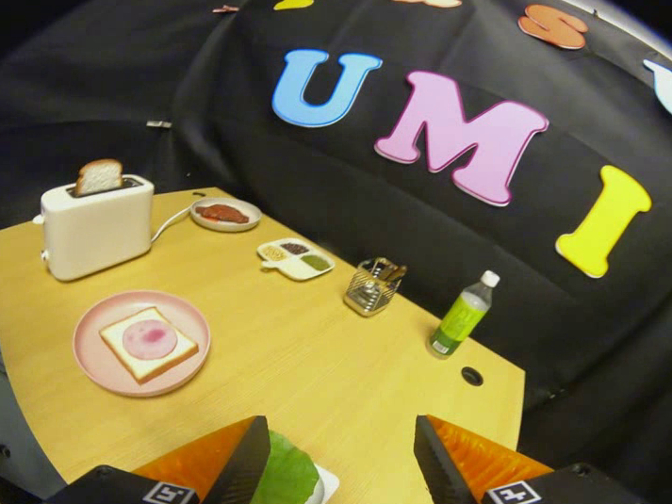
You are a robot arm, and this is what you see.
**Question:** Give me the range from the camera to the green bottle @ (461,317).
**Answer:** 20.2 inches.

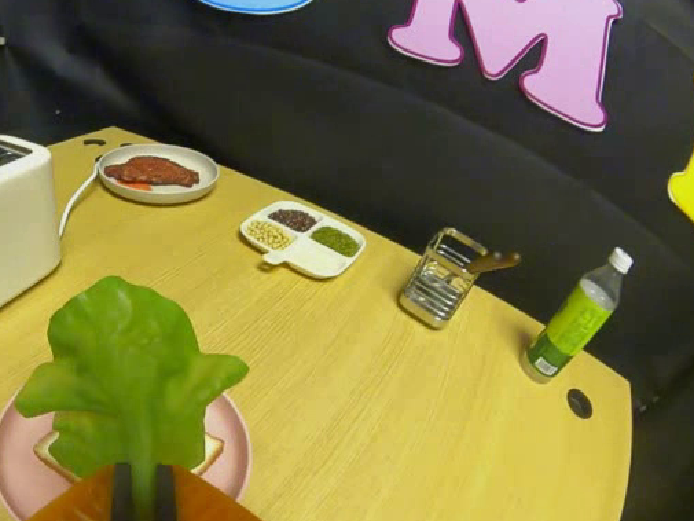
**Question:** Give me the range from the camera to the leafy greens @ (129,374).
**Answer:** 5.9 inches.

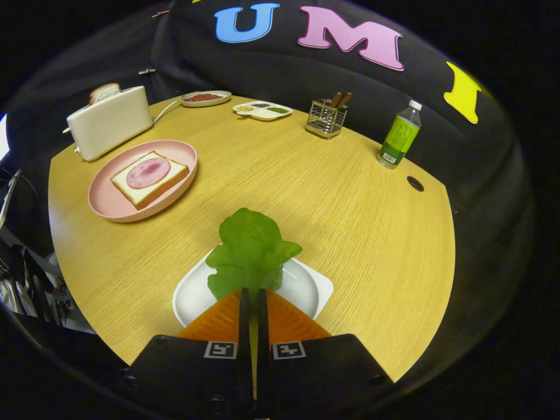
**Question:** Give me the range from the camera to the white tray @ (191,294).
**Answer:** 6.4 inches.

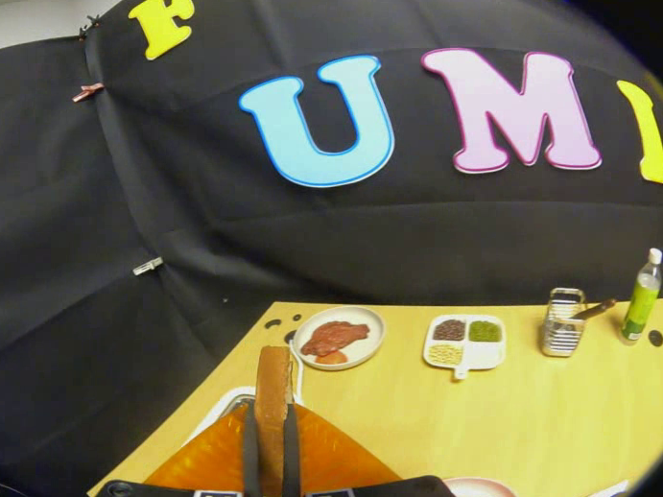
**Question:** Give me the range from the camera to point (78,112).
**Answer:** 26.6 inches.

